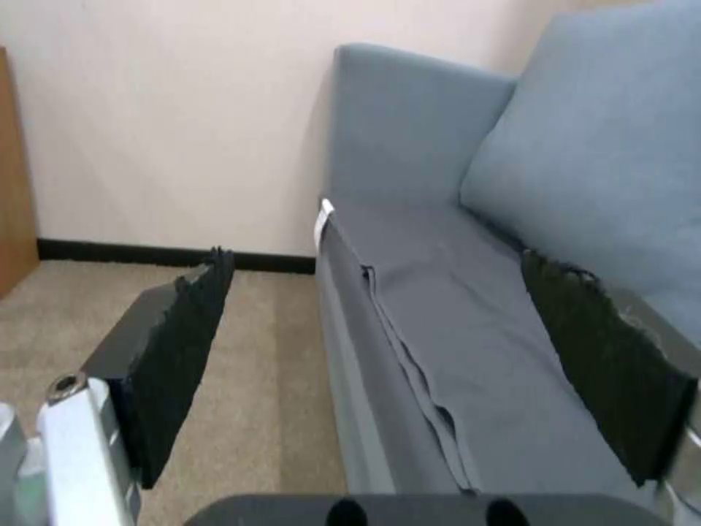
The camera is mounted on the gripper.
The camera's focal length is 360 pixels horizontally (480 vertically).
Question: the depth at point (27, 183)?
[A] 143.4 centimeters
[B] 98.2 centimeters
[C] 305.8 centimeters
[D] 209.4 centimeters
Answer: [B] 98.2 centimeters

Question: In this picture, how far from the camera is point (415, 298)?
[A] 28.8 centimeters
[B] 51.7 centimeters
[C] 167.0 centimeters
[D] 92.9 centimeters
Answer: [B] 51.7 centimeters

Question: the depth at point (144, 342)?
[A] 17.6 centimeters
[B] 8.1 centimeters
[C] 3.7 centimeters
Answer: [B] 8.1 centimeters

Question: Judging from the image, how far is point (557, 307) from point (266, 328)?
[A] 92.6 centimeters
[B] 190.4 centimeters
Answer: [A] 92.6 centimeters

